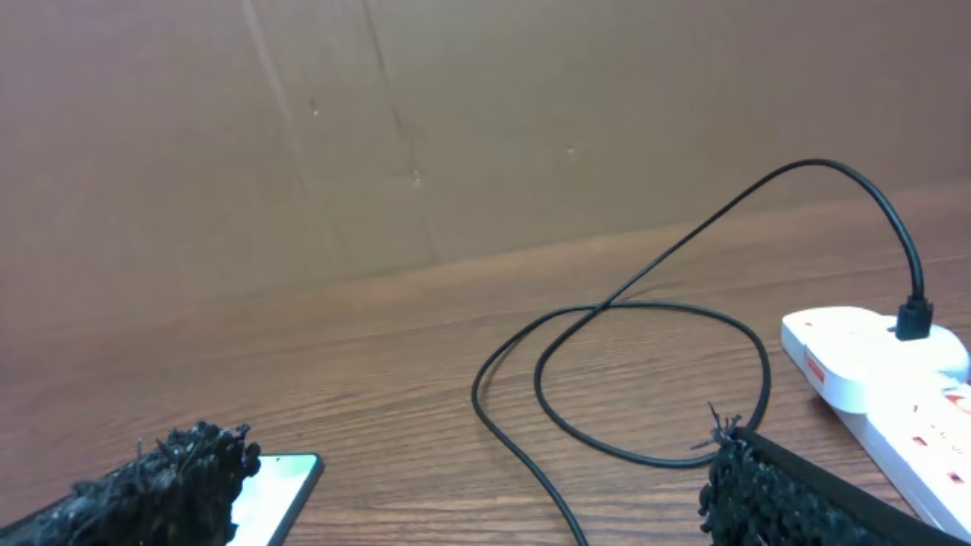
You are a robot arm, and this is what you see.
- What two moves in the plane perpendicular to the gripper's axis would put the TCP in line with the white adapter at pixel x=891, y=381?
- Right: 21.4 cm / down: 8.7 cm.
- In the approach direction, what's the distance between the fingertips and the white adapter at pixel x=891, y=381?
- Approx. 13.8 cm.
